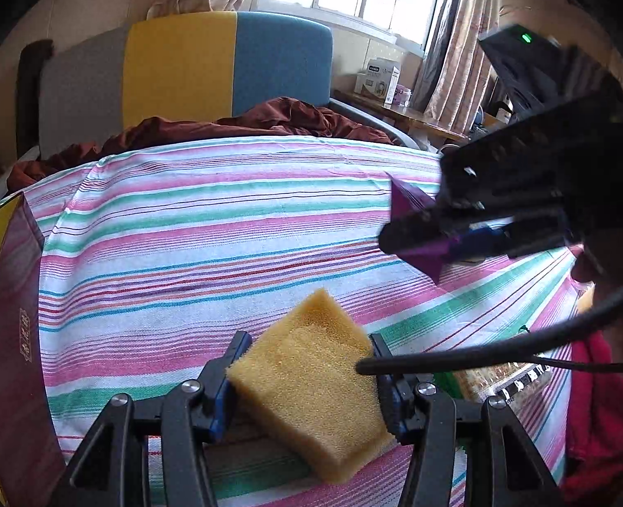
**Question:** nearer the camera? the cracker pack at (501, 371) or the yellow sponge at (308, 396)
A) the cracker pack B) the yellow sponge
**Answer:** B

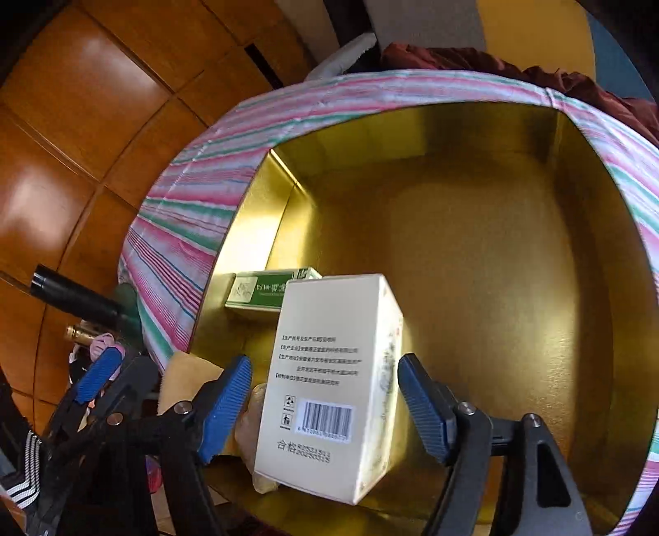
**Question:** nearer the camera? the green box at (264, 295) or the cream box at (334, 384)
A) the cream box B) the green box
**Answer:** A

